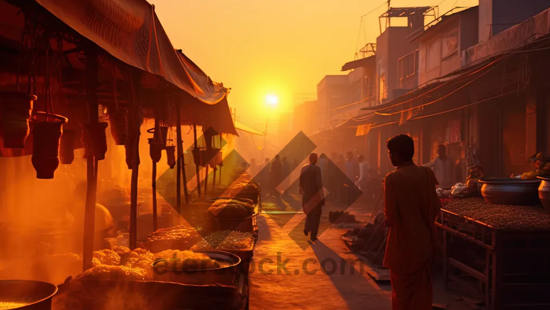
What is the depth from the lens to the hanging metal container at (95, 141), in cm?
384.2
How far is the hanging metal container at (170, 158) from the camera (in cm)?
693.0
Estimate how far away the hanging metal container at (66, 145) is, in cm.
442.2
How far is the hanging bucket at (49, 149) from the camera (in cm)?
278.9
